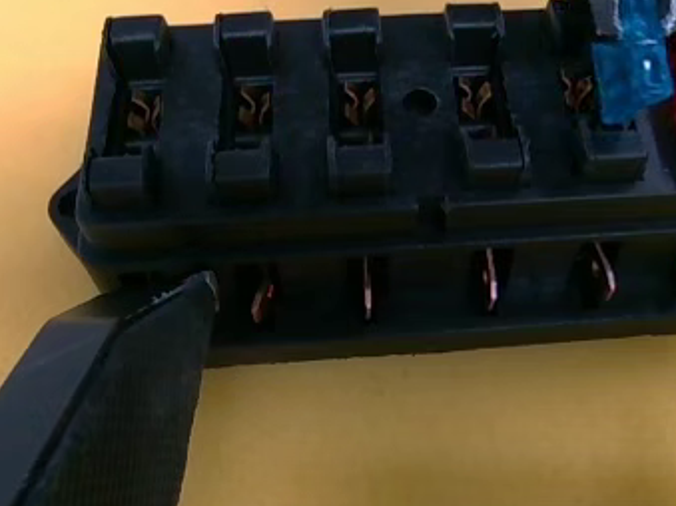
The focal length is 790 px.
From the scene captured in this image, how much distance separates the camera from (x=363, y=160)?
0.099 metres

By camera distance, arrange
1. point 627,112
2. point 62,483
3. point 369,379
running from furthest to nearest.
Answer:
point 369,379
point 627,112
point 62,483

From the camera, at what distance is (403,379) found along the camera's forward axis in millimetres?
117

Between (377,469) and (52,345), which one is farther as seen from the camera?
(377,469)

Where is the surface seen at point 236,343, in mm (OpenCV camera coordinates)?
(-14, 13, 114)

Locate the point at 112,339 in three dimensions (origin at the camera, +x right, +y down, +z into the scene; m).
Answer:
(-0.021, 0.008, 0.075)

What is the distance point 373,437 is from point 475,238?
0.033 metres

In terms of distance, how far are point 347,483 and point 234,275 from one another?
0.109 ft

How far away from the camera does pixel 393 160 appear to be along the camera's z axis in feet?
0.342

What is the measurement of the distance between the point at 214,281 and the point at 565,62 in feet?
0.190

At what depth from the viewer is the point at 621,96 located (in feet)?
0.305

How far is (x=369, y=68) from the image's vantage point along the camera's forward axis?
114 mm

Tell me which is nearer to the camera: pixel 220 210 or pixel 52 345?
pixel 52 345

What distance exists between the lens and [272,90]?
113 mm

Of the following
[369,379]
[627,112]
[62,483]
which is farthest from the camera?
[369,379]

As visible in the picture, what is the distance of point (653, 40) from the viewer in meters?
0.090

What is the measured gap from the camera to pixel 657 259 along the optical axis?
109mm

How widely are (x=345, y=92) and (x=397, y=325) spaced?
0.113 feet

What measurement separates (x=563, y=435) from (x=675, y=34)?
0.193 ft

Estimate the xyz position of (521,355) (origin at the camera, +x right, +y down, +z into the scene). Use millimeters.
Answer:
(28, 15, 117)

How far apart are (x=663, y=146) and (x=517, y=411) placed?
0.141ft

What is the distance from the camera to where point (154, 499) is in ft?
0.261

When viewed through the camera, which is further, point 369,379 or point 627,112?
point 369,379
